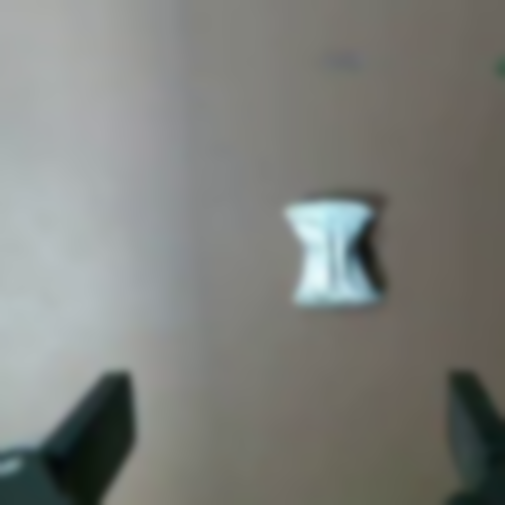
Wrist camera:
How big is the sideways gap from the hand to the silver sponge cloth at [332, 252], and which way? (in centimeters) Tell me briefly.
Should be 1.6 cm right.
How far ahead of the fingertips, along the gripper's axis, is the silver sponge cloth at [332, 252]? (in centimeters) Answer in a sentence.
The silver sponge cloth at [332, 252] is 41.7 cm ahead.
